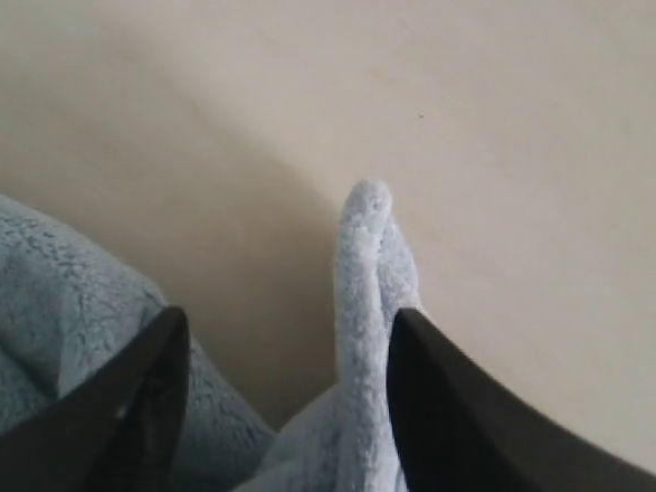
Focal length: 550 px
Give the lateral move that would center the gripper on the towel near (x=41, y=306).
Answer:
3 inches left
